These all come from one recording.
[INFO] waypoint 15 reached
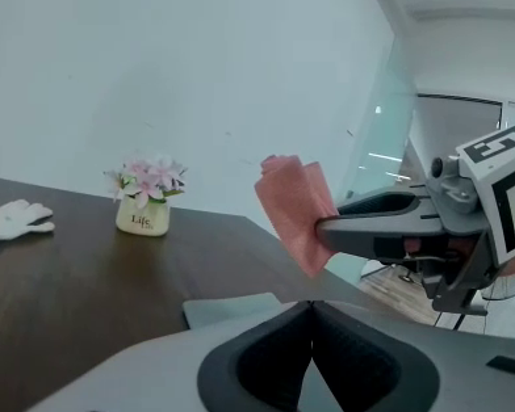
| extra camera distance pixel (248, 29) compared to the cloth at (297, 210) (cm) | 53.5 |
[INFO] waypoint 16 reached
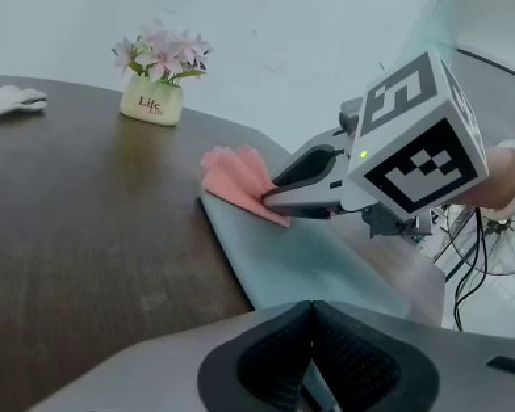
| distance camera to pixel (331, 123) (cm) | 104.2 |
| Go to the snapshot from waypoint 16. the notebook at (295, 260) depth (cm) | 17.4 |
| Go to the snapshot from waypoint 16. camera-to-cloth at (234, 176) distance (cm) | 21.0 |
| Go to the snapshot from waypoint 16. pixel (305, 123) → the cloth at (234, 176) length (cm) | 87.4 |
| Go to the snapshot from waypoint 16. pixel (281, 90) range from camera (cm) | 78.3 |
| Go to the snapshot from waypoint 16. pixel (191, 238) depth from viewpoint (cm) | 17.7 |
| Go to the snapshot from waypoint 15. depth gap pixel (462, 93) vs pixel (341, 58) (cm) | 27.2 |
